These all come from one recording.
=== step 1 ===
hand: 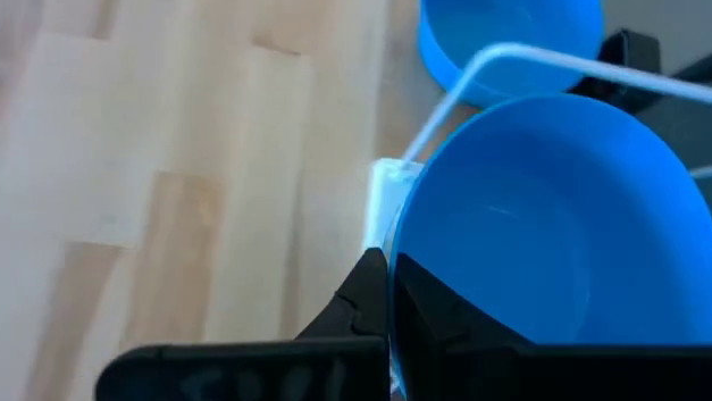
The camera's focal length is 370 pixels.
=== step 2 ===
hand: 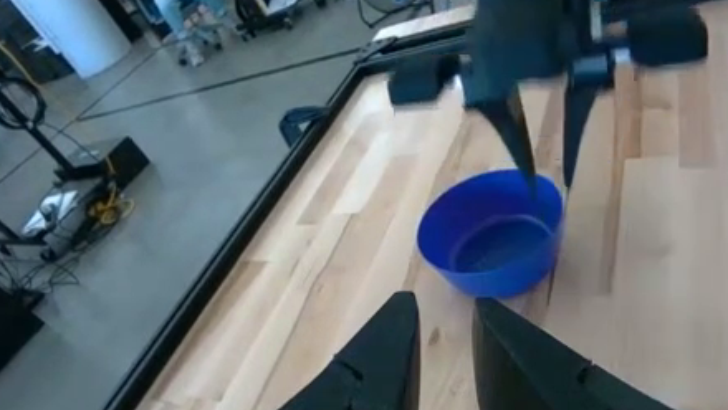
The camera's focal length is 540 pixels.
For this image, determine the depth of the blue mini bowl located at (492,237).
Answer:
45.7 cm
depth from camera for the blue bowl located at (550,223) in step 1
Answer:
14.1 cm
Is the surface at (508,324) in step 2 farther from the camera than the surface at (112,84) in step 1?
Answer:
no
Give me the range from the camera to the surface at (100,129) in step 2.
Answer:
453.2 cm
